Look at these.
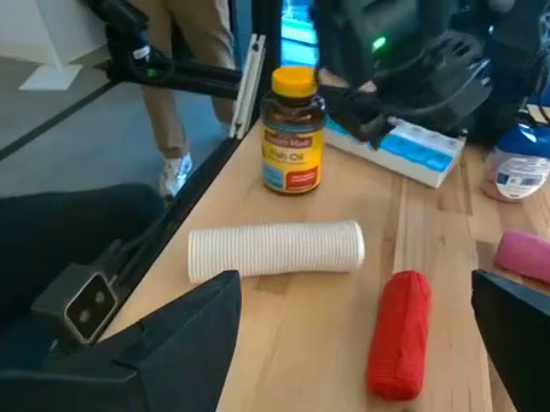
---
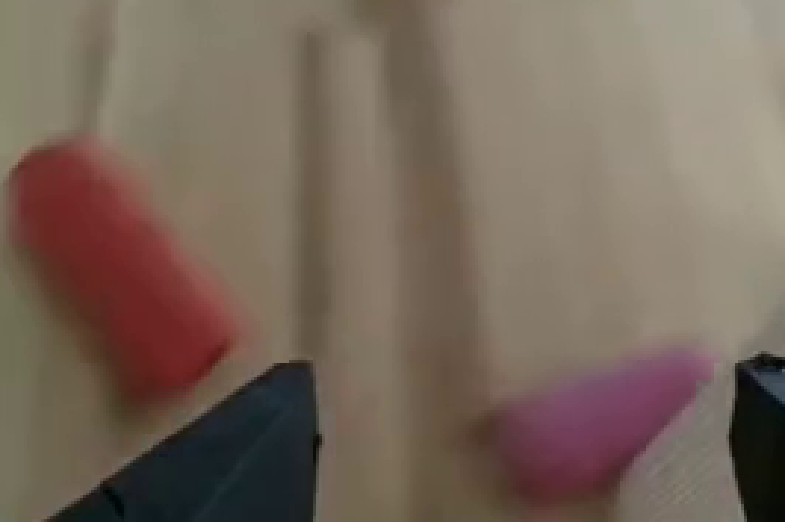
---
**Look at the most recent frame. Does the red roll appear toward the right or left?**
left

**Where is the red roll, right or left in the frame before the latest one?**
right

